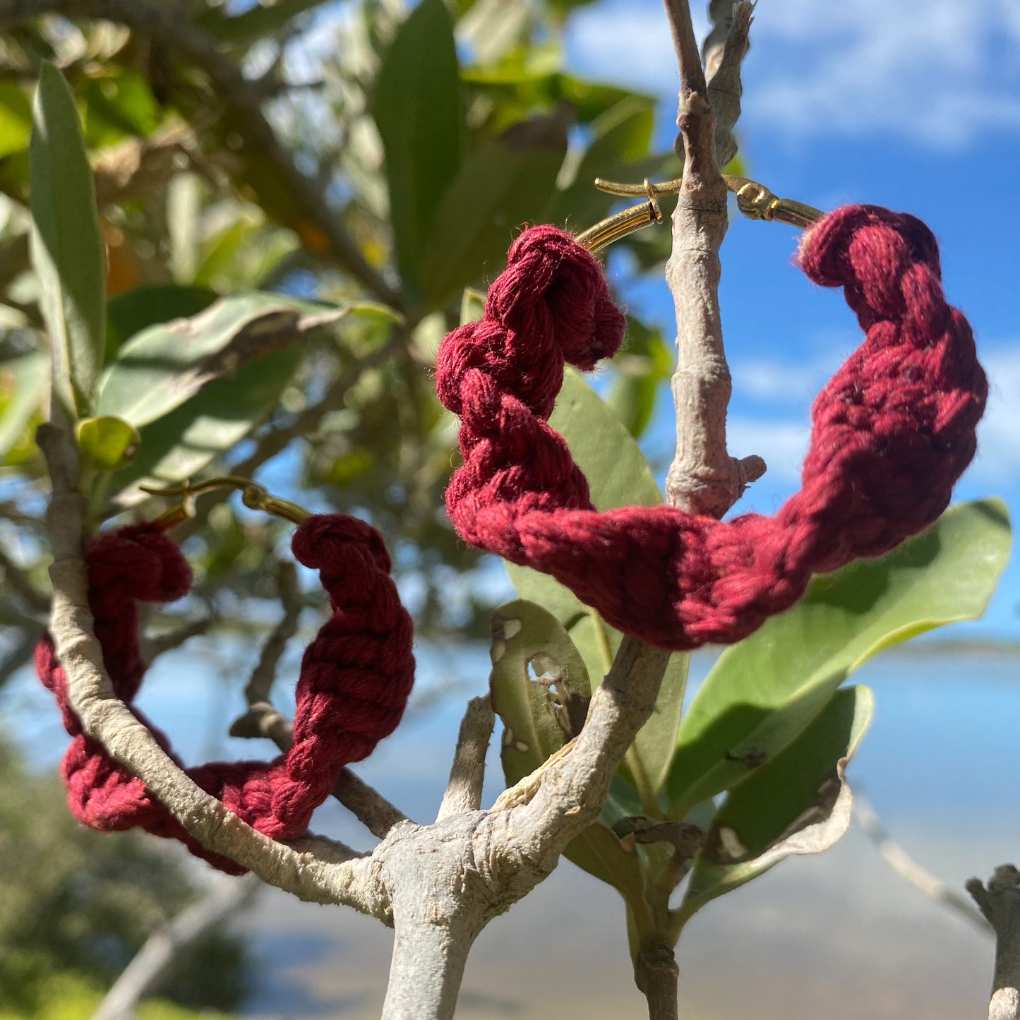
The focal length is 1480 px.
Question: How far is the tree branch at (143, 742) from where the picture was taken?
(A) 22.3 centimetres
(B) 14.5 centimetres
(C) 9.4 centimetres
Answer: (B) 14.5 centimetres

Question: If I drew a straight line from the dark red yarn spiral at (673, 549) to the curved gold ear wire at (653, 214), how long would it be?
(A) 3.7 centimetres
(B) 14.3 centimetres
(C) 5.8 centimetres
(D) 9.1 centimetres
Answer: (A) 3.7 centimetres

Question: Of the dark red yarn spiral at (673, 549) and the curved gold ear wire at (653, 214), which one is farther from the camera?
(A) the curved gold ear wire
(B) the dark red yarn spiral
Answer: (A) the curved gold ear wire

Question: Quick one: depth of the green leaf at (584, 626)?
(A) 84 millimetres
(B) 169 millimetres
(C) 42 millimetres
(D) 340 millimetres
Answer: (B) 169 millimetres

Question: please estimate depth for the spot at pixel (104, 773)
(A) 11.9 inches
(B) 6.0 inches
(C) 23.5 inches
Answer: (B) 6.0 inches

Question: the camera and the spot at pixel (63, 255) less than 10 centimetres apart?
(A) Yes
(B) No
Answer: (B) No

